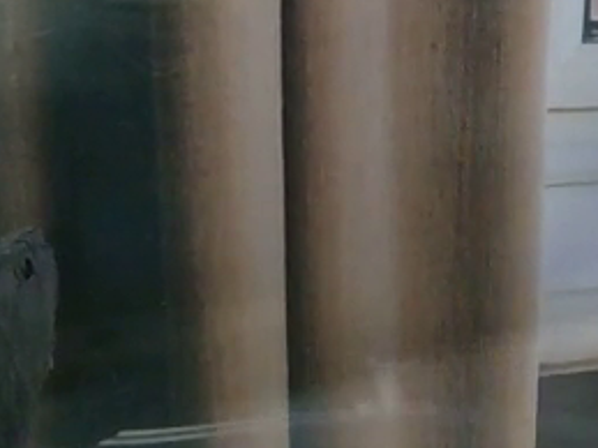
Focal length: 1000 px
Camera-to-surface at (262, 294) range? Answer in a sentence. The surface at (262, 294) sits about 16.6cm away.
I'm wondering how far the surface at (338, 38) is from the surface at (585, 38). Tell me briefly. 4.1cm or so.
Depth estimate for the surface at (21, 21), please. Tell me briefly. About 14.5cm.
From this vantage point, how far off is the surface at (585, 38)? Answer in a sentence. I'd say 15.9cm.
